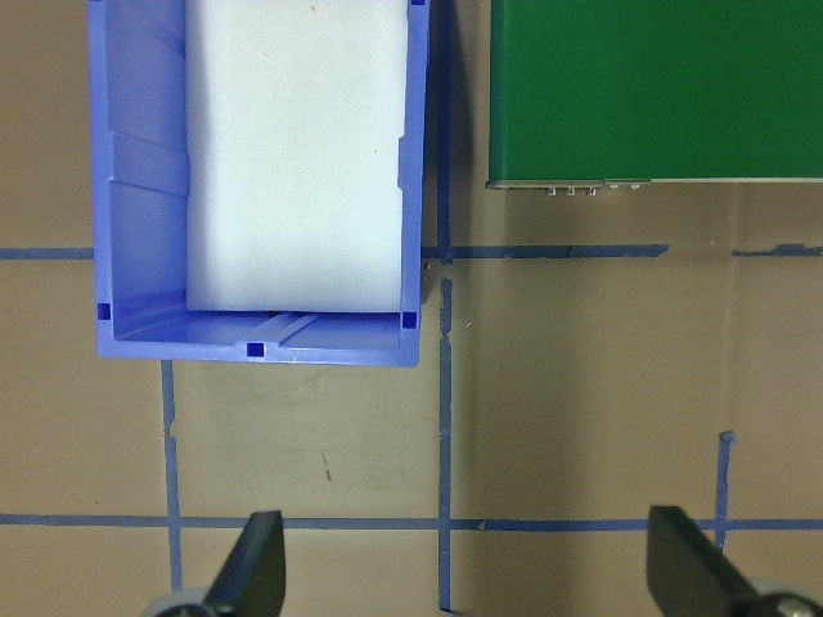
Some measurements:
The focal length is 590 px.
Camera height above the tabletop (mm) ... 497
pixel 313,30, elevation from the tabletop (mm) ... 30
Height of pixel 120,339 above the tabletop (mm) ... 134
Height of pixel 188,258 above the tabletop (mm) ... 36
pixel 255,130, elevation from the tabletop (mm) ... 32
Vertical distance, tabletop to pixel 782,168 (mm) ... 70
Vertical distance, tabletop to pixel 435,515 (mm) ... 0
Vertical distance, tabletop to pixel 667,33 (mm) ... 69
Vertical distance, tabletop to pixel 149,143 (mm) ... 88
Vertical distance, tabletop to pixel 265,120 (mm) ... 32
